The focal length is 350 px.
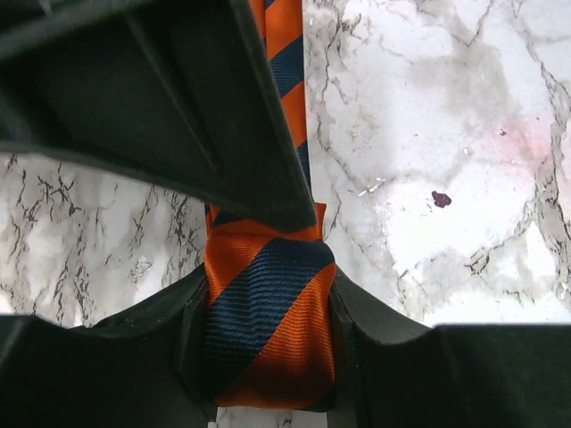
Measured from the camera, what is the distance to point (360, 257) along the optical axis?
0.158m

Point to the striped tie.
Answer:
(266,285)

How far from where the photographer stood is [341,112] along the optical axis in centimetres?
17.4

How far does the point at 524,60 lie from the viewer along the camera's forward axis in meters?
0.183

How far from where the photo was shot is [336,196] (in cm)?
16.4

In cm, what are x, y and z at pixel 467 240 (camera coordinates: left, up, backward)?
(-8.3, -1.0, -16.1)

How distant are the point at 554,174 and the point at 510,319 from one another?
0.075m

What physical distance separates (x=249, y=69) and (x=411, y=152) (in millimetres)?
112

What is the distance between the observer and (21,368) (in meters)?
0.032

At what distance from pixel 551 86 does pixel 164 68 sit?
197 millimetres

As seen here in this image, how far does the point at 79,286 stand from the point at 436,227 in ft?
0.533

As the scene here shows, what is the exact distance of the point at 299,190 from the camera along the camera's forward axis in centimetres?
10.7

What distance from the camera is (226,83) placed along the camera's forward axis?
0.277 ft

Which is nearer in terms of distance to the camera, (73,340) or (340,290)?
(73,340)

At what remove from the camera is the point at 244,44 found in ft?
0.258

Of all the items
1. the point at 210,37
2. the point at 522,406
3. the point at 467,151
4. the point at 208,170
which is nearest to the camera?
the point at 522,406

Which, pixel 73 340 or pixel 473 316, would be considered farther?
pixel 473 316

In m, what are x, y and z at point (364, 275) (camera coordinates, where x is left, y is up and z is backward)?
(-0.034, -0.026, -0.156)
